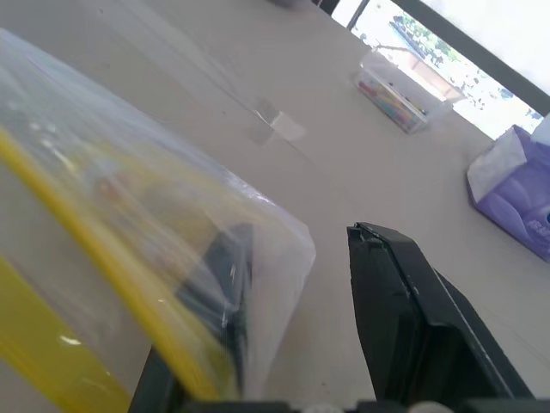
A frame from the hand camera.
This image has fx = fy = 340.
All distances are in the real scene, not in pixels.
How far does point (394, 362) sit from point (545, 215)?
Roughly 298 millimeters

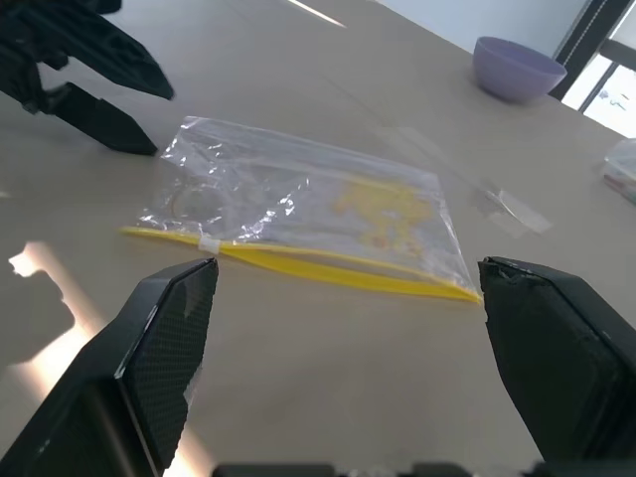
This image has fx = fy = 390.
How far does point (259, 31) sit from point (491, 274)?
Roughly 535 millimeters

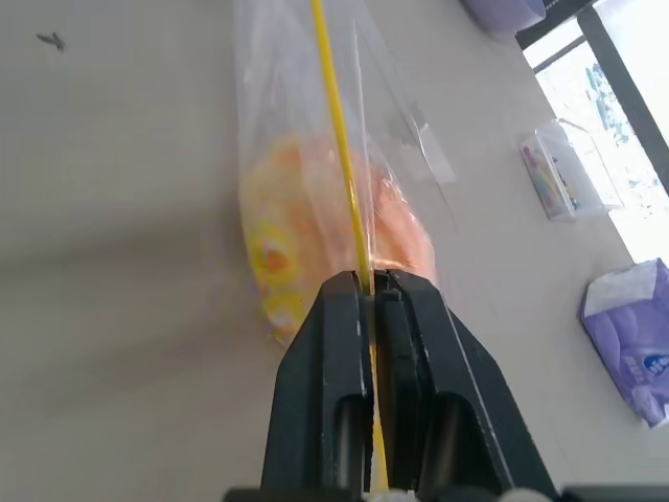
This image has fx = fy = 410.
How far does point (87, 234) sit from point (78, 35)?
Roughly 77 millimeters

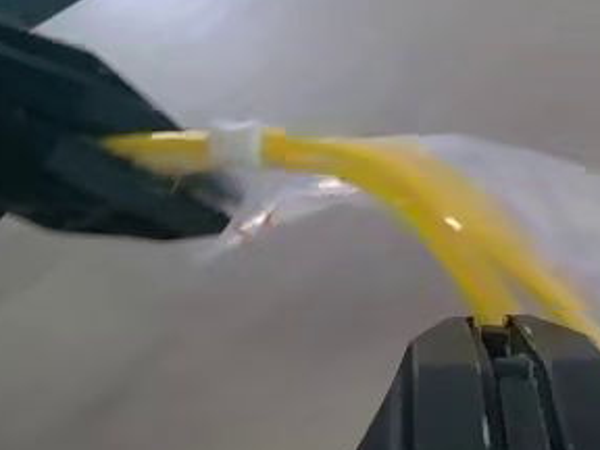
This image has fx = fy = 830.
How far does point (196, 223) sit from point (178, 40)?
Roughly 305 millimeters

